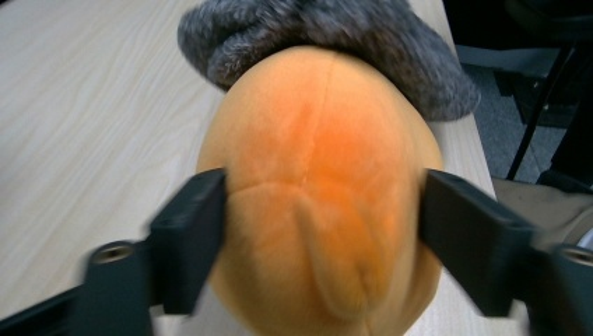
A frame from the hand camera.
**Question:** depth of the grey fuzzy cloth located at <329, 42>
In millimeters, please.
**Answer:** 108 mm

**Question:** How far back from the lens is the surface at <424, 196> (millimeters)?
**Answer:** 99 mm

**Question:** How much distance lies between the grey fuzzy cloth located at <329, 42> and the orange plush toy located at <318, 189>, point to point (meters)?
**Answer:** 0.057 m

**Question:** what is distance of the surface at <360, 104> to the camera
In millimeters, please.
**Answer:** 92 mm

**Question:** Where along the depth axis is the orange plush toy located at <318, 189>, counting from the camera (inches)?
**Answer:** 3.3 in

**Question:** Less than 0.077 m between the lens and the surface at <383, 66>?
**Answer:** No

